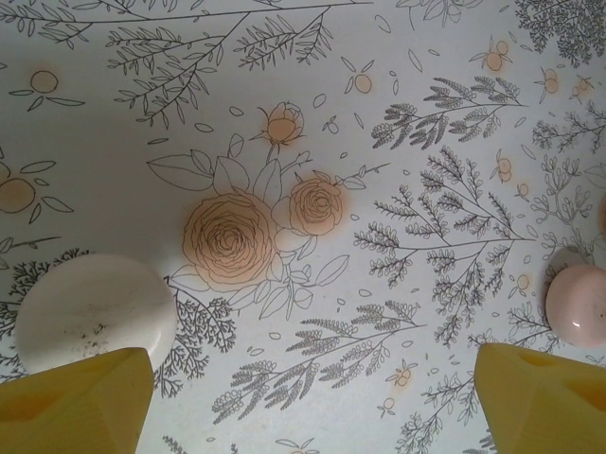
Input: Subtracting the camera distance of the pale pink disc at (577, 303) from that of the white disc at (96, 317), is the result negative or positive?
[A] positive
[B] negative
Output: [B] negative
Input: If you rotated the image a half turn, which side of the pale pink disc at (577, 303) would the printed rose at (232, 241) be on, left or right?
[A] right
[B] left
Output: [A] right
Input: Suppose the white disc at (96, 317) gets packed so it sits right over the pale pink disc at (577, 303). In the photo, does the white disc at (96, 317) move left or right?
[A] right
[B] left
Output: [A] right
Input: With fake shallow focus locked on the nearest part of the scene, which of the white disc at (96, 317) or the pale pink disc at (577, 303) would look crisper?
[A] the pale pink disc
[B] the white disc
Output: [B] the white disc
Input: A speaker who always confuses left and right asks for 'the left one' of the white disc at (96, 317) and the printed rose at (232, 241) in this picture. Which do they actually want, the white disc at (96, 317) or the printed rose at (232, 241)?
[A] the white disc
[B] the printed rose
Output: [B] the printed rose
